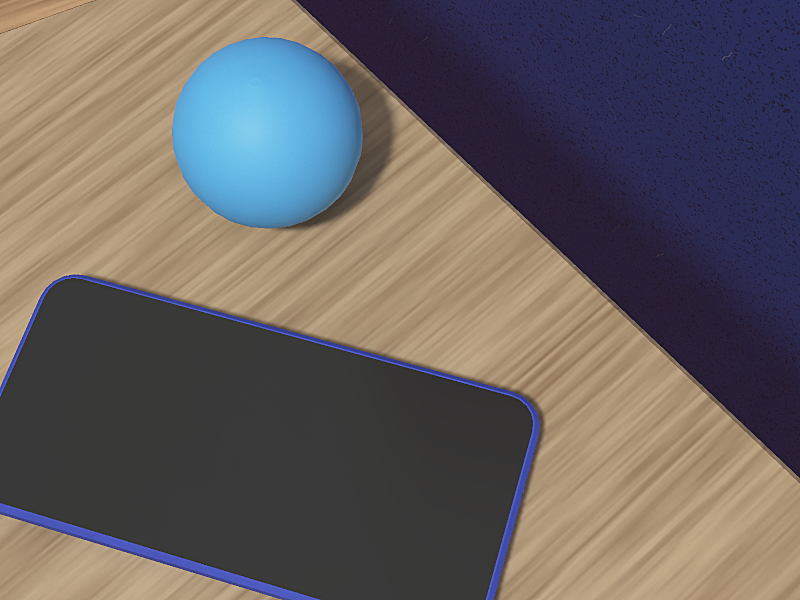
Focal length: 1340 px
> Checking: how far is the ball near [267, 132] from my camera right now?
373 mm
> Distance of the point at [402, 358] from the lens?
402 mm
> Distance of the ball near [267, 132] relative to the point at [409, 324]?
75 mm
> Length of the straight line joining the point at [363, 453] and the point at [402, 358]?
35 mm
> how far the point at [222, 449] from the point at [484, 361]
82 mm
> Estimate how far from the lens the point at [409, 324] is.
406 mm
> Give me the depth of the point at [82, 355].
397 mm
